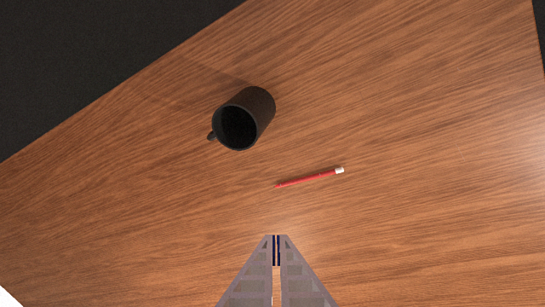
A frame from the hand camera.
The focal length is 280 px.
Query: At what distance from the camera does the pen located at (310, 177) appear? (in centimeters)
Result: 49.5
Query: Which of the surface at (188, 275) and the mug located at (239, 121) is at the greater distance from the camera?
Result: surface at (188, 275)
Query: What's the depth of the surface at (210, 180) in this frame? (in centimeters)
Result: 57.0
Query: Need depth of the surface at (415, 304) from the camera. (in centimeters)
Result: 57.9
Query: Measure the straight-line distance from the mug located at (239, 121) to the pen located at (310, 177). (in centimeters)
Result: 15.5
Query: Which lies at a shorter distance from the camera: the surface at (43, 51) or the surface at (532, 262)?
Result: surface at (532, 262)
Query: As seen in the photo, which lies farther from the camera: the surface at (474, 139) or the surface at (226, 276)?
Result: surface at (226, 276)
